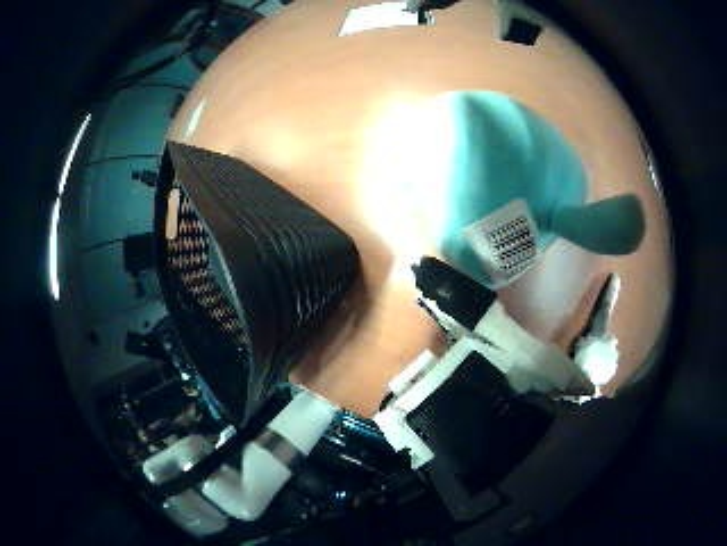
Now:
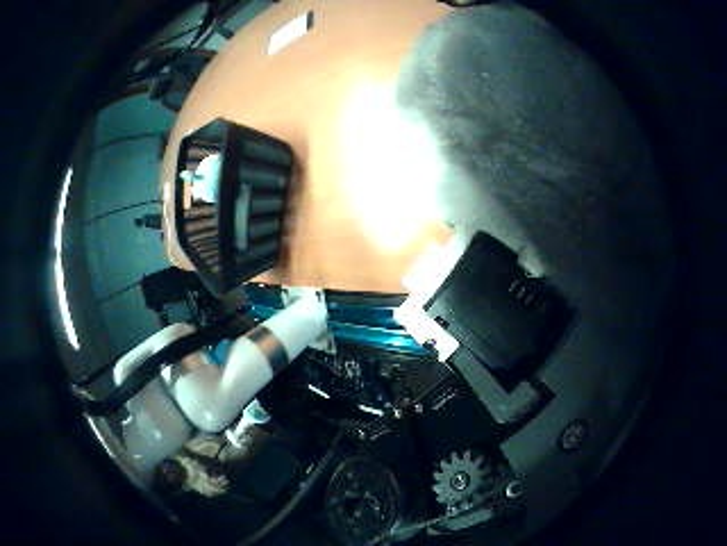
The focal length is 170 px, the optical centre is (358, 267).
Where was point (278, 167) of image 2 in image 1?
[334, 302]
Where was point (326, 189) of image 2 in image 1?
[395, 348]
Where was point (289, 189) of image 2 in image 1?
[335, 313]
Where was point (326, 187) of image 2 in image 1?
[396, 345]
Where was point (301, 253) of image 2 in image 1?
[331, 378]
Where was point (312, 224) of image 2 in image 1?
[359, 366]
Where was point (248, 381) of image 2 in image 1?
[273, 484]
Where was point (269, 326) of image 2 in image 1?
[284, 434]
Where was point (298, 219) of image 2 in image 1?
[340, 351]
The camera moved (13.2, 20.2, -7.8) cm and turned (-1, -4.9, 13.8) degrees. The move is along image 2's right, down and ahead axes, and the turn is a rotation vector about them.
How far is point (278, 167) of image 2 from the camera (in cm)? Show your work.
Match in image 1: (334, 302)
Lens distortion: too large to triangulate
Depth by eye ≈ 24.3 cm
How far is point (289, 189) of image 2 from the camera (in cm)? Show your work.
Match in image 1: (335, 313)
Lens distortion: too large to triangulate
Depth by eye ≈ 28.9 cm
